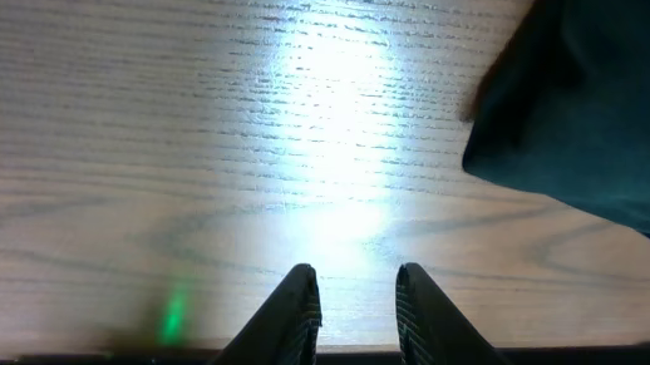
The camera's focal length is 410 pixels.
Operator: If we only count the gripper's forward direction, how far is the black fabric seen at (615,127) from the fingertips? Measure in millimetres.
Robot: 61 millimeters
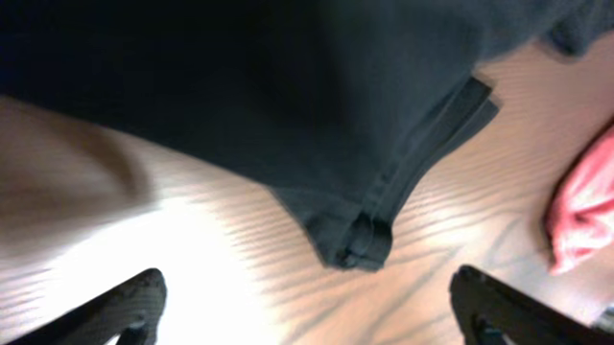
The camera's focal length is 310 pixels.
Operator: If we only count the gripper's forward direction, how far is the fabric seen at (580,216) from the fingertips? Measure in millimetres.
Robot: 192 millimeters
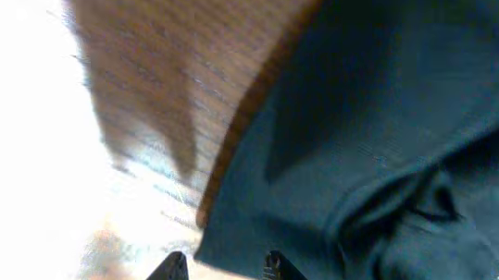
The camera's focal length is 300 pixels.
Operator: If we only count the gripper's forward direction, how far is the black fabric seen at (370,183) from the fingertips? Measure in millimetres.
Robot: 38 millimeters
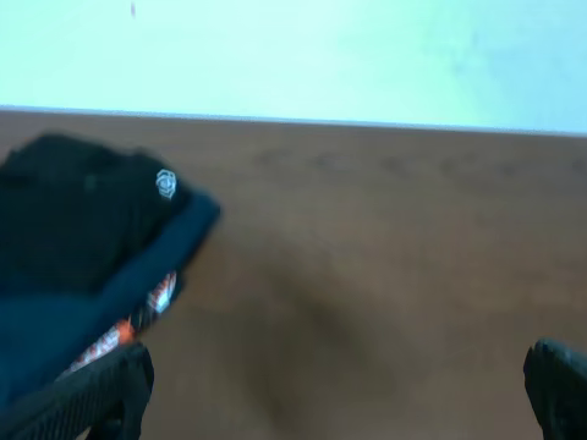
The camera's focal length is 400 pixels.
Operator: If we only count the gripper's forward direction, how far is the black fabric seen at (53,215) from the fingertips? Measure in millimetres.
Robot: 234 millimeters
